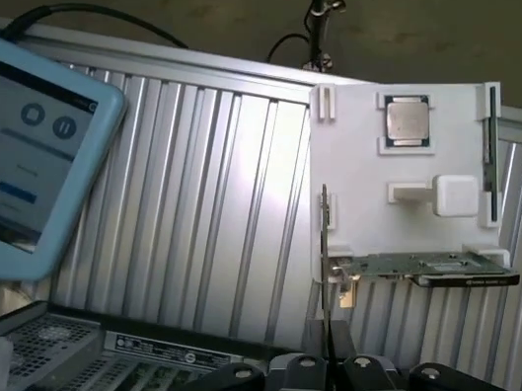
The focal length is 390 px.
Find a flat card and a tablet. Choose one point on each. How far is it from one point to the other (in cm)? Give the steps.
Flat card: pixel (427, 266), depth ≈ 34.8 cm
Tablet: pixel (33, 164), depth ≈ 38.6 cm
Difference across the image ≈ 39.4 cm
Depth difference = 38.6 − 34.8 = 3.8 cm
Straight-line distance = √(difference across the image² + depth difference²) = √(39.4² + 3.8²) = 39.6 cm
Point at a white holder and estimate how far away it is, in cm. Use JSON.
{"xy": [358, 173], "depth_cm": 40.5}
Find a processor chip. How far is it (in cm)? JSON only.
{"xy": [408, 122], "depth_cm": 39.3}
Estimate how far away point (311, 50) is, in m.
0.781
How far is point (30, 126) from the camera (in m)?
0.386
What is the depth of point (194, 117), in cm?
41.9
